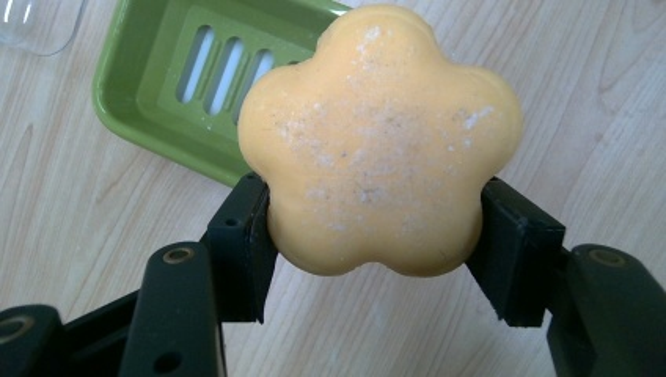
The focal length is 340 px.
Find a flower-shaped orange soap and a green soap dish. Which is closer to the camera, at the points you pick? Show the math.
Flower-shaped orange soap: at (380, 128), depth ≈ 6.4 cm
Green soap dish: at (190, 49), depth ≈ 17.7 cm
Depths: 6.4 < 17.7
Closer: flower-shaped orange soap
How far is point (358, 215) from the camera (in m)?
0.068
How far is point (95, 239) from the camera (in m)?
0.204
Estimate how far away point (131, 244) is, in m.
0.202
